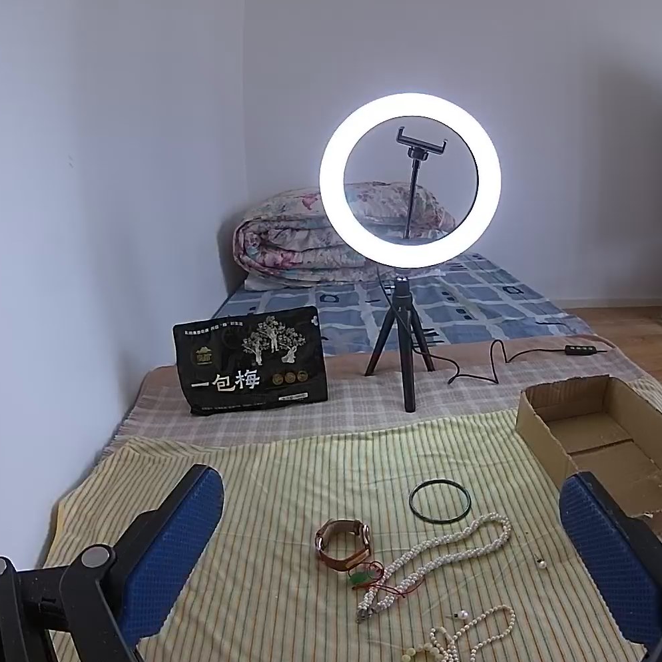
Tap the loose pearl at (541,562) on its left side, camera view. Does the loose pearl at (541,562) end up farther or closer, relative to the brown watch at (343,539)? Farther.
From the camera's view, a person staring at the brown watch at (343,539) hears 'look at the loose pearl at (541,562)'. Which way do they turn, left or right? Right.
